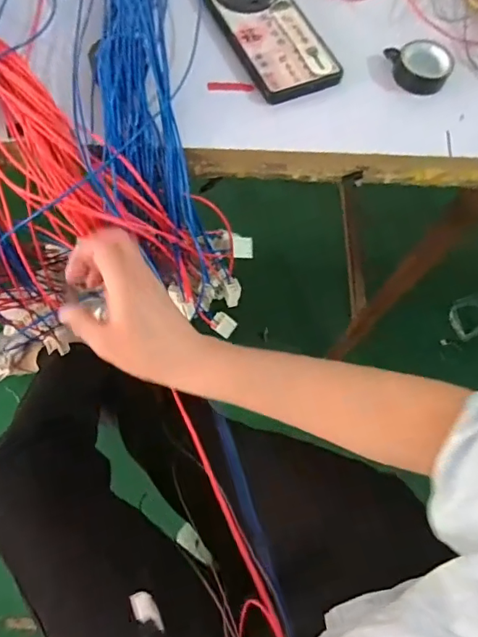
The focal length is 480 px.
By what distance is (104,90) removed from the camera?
0.388 meters

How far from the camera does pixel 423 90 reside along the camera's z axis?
437 mm

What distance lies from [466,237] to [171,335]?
1229 mm

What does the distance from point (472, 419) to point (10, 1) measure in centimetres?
53.0

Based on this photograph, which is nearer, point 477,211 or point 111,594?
point 111,594

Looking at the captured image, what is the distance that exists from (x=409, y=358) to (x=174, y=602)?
0.888m

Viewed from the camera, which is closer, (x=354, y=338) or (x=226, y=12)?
(x=226, y=12)

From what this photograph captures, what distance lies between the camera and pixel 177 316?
39.3 cm

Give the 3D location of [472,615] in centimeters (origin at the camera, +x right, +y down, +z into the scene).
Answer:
(11.8, 15.1, 25.6)

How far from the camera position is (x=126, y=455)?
73.9cm

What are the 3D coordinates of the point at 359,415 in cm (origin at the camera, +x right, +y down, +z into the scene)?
(10.1, 8.1, 41.4)

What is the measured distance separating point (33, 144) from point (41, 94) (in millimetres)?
41

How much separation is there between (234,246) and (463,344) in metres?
0.882

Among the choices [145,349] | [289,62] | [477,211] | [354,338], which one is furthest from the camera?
[477,211]

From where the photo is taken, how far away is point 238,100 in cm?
42.4

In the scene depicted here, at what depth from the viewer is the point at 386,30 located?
18.07 inches

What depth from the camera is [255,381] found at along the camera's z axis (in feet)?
1.331

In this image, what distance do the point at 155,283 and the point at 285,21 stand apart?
274 millimetres

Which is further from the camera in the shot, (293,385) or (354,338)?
(354,338)

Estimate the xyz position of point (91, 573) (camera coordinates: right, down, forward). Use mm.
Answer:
(-160, 276, 513)

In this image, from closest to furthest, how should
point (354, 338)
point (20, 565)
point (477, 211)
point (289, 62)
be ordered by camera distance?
point (289, 62) → point (20, 565) → point (354, 338) → point (477, 211)

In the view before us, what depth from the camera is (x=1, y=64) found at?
0.379 metres

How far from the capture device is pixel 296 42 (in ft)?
1.422
